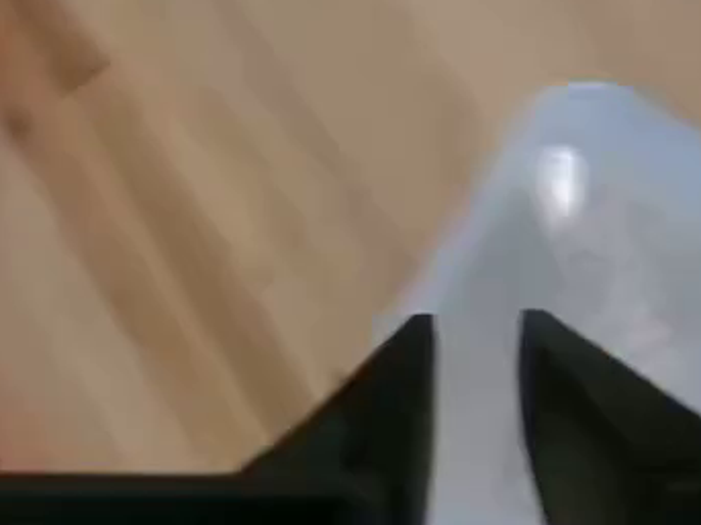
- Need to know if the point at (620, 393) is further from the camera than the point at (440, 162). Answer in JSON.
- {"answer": false}
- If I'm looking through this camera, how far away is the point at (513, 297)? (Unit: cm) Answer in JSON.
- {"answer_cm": 34.4}
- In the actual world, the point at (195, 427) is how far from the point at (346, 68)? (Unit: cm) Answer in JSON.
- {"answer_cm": 23.6}
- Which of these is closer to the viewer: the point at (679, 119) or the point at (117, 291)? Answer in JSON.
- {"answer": "point at (679, 119)"}
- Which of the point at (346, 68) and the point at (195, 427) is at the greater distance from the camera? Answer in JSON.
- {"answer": "point at (195, 427)"}
